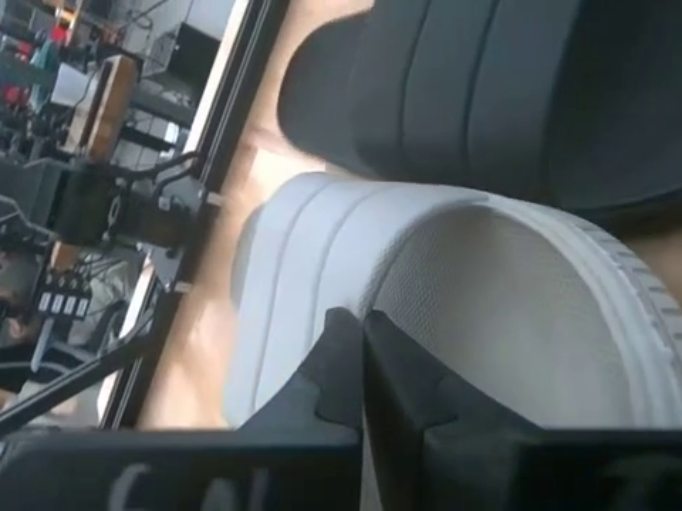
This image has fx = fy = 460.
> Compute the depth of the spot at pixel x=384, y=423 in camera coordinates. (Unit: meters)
0.077 meters
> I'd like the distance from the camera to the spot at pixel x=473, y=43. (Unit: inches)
5.2 inches
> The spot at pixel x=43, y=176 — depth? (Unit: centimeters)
43.3 centimeters
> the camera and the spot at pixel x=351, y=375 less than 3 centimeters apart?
nope
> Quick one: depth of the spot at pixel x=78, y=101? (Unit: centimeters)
176.1 centimeters
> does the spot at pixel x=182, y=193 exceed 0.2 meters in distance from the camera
yep
